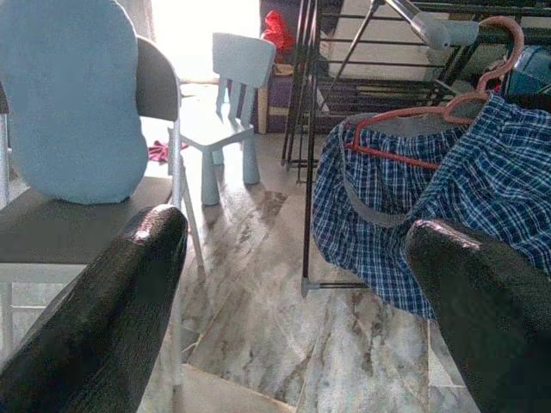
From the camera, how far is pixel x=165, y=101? Its depth is about 80.1 cm.
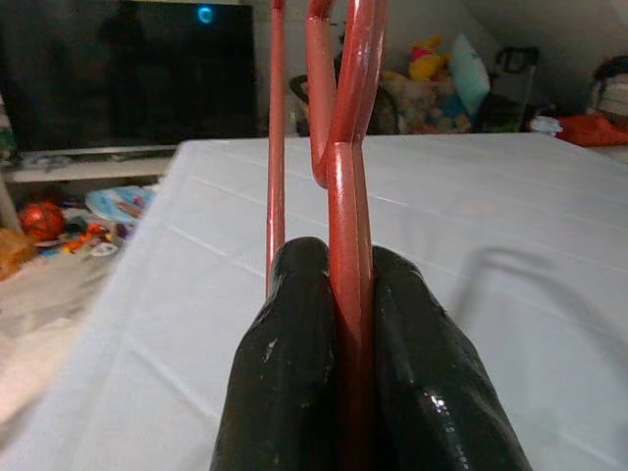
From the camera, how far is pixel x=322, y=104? Its depth is about 11.1 cm.
